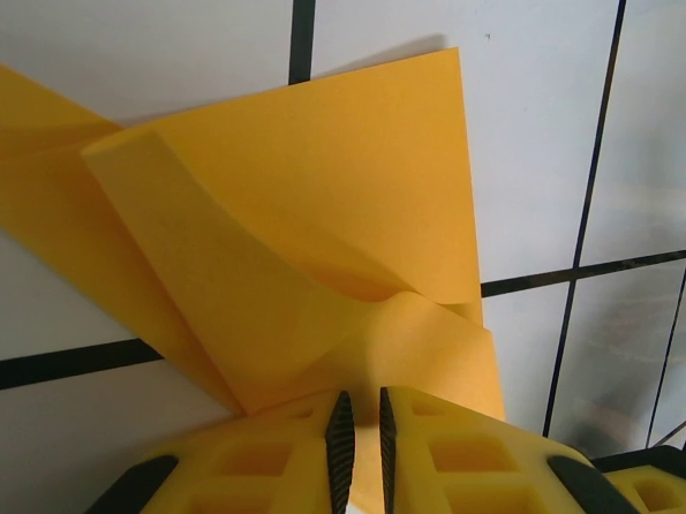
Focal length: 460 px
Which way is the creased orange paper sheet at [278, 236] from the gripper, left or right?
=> Left.
